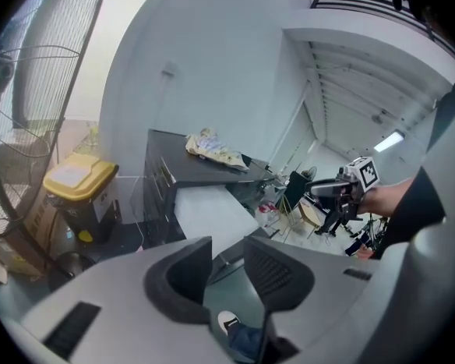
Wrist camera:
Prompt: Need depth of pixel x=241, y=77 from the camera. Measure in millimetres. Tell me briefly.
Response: Measured from the camera, pixel x=241, y=77 is 858 mm away.

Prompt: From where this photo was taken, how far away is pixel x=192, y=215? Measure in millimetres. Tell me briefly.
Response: The distance between the lens and pixel x=192, y=215 is 270 mm.

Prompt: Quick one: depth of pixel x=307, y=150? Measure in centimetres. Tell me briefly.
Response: Seen from the camera, pixel x=307, y=150 lies at a depth of 420.2 cm.

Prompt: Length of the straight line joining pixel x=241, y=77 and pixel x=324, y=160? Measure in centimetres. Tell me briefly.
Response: As the crow flies, pixel x=241, y=77 to pixel x=324, y=160 is 514.1 cm.

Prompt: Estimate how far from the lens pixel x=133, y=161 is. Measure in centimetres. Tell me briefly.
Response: The distance between the lens and pixel x=133, y=161 is 75.5 cm.

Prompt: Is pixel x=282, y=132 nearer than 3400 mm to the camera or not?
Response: yes

